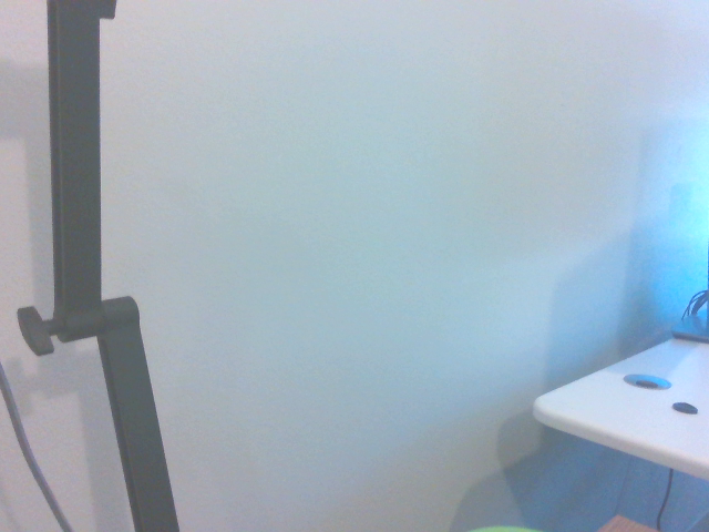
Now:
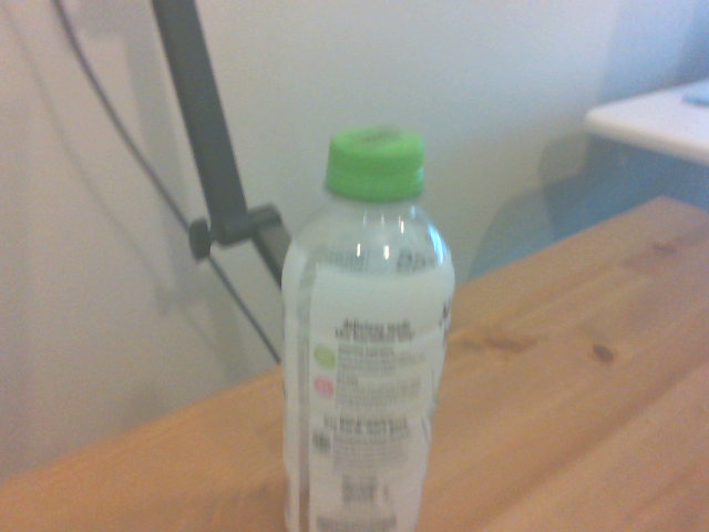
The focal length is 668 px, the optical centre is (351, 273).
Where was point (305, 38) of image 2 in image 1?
[253, 375]
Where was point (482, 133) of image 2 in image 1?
[436, 429]
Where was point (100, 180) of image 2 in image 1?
out of view
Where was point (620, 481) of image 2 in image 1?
out of view
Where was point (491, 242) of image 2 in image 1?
out of view
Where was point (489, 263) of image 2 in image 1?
out of view
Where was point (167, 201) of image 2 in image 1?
out of view
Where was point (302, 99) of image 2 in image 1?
[252, 431]
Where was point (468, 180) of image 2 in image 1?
[426, 476]
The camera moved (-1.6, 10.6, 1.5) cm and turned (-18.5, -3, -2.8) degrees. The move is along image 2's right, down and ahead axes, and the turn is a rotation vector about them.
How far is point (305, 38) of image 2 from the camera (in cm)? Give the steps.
In image 1: (253, 375)
Lens distortion: small
With the camera's turn undone = (253, 375) rotated by (18.5, 3, 2.8) degrees = (289, 153)
Shift in y = 153 - 38 = 115 px
Pixels from centre = 153 - 273 = -120 px
Depth = (focal length · move down - pixels from centre · move ahead) / shift = (668 · 10.6 - (-120) · 1.5) / 115 = (7080.8 - (-180)) / 115 = 7260.8 / 115 = 63.1 cm
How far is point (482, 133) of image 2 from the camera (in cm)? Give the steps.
In image 1: (436, 429)
Lens distortion: small
With the camera's turn undone = (436, 429) rotated by (18.5, 3, 2.8) degrees = (467, 216)
Shift in y = 216 - 133 = 83 px
Pixels from centre = 216 - 273 = -57 px
Depth = (focal length · move down - pixels from centre · move ahead) / shift = (668 · 10.6 - (-57) · 1.5) / 83 = (7080.8 - (-85.5)) / 83 = 7166.3 / 83 = 86.3 cm
